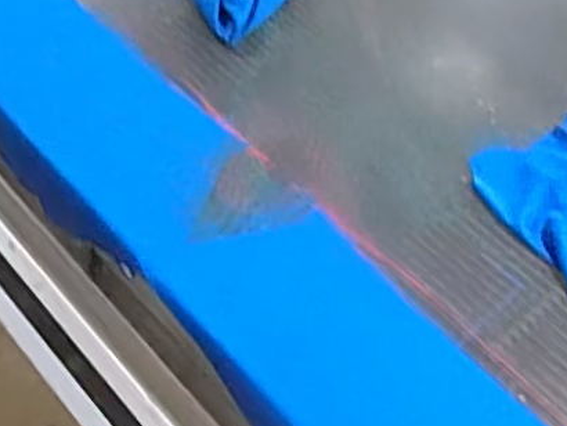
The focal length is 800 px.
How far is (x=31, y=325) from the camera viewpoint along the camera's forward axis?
1.991 feet

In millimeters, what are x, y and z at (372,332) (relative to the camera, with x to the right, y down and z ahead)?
(71, 96, 638)

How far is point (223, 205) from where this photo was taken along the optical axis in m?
0.704

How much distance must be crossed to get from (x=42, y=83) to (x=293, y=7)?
10.38 inches

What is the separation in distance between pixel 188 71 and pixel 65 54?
0.129 metres

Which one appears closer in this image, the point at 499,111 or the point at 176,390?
the point at 176,390

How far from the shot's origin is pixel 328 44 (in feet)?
2.621

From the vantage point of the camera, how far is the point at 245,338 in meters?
0.627

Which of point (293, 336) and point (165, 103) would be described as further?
point (165, 103)

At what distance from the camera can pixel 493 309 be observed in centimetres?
65.2

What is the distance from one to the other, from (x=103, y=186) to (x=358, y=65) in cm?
27.0

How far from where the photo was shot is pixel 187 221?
2.279 ft

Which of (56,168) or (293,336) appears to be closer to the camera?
(293,336)

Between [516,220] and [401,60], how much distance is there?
20.5cm

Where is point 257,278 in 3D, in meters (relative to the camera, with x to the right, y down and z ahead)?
(-0.021, 0.055, 0.658)

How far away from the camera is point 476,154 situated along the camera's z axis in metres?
0.748

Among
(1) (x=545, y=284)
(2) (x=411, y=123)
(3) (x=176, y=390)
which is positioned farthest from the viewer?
(2) (x=411, y=123)

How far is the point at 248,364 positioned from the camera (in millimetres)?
615

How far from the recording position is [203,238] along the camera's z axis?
0.685 metres

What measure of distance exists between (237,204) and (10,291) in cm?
20.5

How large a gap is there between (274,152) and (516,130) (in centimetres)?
23.0

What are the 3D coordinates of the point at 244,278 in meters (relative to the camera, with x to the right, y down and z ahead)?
(-0.033, 0.055, 0.659)

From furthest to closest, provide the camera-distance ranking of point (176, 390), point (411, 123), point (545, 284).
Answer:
point (411, 123), point (545, 284), point (176, 390)
